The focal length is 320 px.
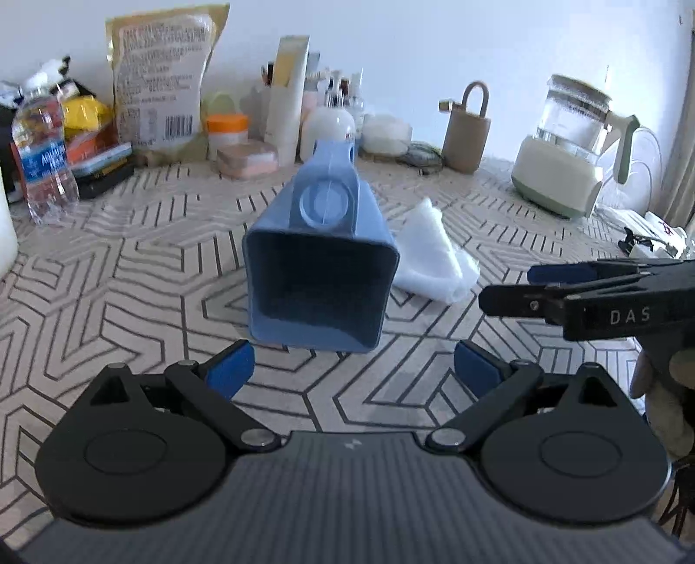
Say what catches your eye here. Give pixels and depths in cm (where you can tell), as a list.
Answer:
- blue container (319,277)
- tan looped-handle case (467,138): 51.4 cm
- bench (130,277): 19.7 cm
- tall printed pouch (161,77): 31.0 cm
- glass kettle (565,147)

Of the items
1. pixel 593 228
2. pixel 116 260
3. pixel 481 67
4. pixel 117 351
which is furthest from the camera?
pixel 481 67

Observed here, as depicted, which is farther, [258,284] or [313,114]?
[313,114]

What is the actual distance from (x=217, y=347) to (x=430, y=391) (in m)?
0.121

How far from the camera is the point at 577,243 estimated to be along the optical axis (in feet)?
1.280

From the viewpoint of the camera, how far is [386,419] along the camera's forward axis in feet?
0.492

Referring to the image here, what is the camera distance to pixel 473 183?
506 millimetres

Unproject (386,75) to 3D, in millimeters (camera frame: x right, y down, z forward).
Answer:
(68, -383, 547)

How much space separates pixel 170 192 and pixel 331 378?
0.283 meters

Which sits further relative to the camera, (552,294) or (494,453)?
(552,294)

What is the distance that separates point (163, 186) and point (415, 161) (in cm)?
37.2

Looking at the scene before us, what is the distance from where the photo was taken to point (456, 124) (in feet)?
1.688

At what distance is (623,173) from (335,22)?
0.549 meters

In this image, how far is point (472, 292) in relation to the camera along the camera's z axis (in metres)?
0.250

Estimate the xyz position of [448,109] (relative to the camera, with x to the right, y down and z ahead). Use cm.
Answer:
(17.6, -29.8, 52.5)

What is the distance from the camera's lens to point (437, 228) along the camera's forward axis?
9.79 inches

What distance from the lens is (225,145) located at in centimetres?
38.2

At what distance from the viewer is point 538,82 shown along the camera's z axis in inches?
25.98
